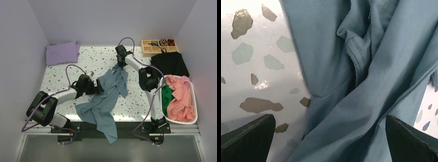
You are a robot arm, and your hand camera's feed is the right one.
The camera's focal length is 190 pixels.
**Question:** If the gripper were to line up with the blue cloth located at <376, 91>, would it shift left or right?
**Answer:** right

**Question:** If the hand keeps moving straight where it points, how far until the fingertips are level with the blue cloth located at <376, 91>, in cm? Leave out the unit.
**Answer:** 1.9

